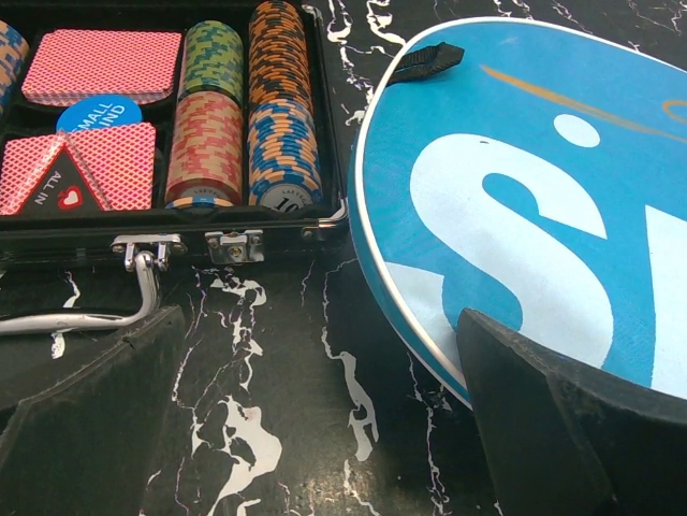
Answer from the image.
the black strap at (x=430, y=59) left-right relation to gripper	right
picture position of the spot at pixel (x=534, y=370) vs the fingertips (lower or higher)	lower
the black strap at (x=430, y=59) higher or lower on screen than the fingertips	higher
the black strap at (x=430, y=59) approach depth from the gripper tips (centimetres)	12
